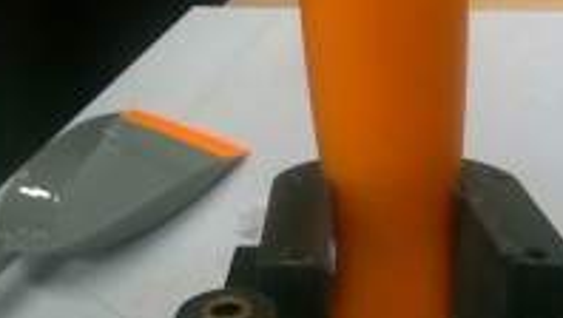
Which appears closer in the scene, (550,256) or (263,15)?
(550,256)

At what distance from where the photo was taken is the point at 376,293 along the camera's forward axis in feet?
0.313

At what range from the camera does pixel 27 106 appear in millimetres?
746

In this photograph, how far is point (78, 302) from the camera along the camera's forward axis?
403 mm

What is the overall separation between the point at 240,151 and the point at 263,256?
0.357 metres

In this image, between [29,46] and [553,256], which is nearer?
[553,256]

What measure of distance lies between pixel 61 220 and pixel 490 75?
0.331 m

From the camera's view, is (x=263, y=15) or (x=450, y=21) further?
(x=263, y=15)

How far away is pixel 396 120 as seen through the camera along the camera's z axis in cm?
8.7

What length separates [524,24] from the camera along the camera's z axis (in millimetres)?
388

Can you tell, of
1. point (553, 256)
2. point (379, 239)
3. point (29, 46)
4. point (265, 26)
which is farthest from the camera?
point (29, 46)

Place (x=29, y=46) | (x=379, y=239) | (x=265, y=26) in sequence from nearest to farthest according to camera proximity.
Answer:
(x=379, y=239) → (x=265, y=26) → (x=29, y=46)

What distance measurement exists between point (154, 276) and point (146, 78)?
0.263 metres

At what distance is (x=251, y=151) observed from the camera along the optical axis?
17.01 inches

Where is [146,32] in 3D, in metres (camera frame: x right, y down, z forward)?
(-0.181, -0.172, 0.866)

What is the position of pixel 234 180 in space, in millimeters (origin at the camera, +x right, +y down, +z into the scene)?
(-30, 14, 417)

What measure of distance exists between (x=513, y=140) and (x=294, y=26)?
0.263 meters

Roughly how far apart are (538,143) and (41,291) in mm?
333

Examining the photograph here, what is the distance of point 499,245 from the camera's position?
7.6 centimetres

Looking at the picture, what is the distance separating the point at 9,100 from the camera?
2.398 ft

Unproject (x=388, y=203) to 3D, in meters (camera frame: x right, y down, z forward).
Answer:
(0.016, 0.007, 0.091)

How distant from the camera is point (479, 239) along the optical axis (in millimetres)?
84

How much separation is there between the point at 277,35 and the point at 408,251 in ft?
1.514
